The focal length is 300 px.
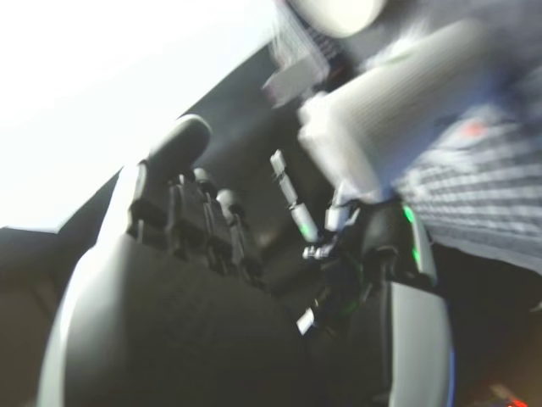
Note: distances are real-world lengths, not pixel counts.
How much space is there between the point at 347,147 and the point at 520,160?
13.8 cm

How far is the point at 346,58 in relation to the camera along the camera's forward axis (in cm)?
35.8

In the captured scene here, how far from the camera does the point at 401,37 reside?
231mm

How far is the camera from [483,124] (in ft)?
0.684

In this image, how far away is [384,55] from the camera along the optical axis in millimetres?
273

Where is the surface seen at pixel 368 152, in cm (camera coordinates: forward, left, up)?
(15.7, -4.8, 4.2)

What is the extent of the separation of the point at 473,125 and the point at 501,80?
0.165 ft

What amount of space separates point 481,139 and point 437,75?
0.092 meters

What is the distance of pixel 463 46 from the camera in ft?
0.541

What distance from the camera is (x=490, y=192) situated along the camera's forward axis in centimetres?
25.0

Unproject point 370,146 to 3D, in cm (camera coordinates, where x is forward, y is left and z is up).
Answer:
(15.7, -4.9, 4.5)

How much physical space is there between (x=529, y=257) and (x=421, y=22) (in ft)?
0.718

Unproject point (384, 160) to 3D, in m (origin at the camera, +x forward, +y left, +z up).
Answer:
(0.161, -0.058, 0.039)

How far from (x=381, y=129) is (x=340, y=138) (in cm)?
2.3

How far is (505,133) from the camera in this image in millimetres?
195

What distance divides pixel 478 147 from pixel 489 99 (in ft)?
0.166

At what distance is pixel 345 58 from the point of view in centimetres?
35.8

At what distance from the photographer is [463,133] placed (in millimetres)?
238
